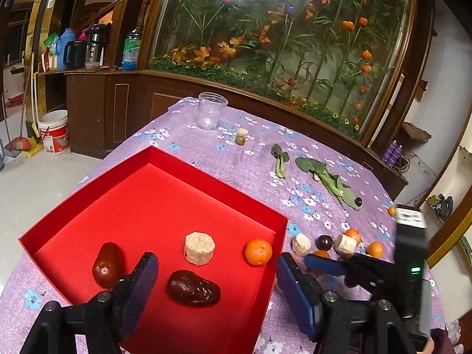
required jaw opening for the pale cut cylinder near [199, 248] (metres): 0.031
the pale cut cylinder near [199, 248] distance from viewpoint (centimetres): 20.1
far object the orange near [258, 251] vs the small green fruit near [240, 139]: small green fruit
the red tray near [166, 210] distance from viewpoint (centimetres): 25.4
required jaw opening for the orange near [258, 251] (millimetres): 33
